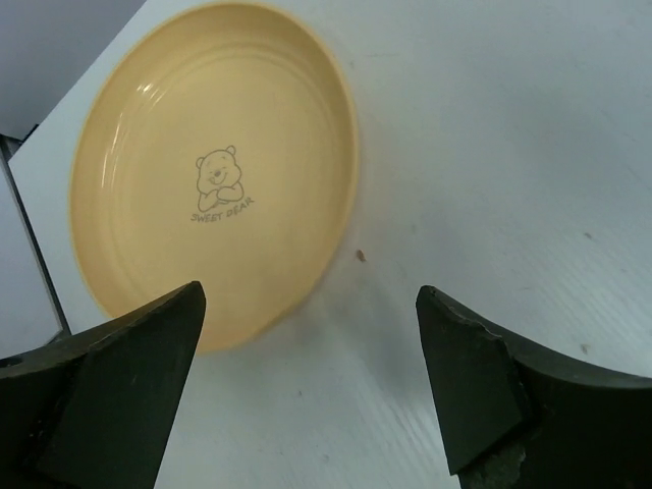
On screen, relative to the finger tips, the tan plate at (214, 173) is higher.
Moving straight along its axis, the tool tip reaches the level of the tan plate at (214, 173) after 10.6 cm.
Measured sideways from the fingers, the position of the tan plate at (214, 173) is 6.2 cm left.
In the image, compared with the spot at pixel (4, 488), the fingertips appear higher.
